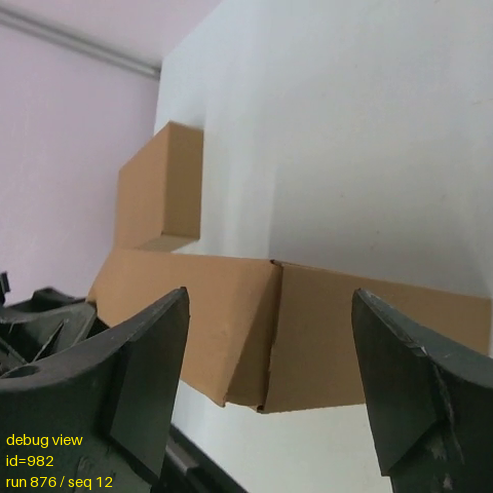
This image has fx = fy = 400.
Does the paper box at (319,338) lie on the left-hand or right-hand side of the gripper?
right

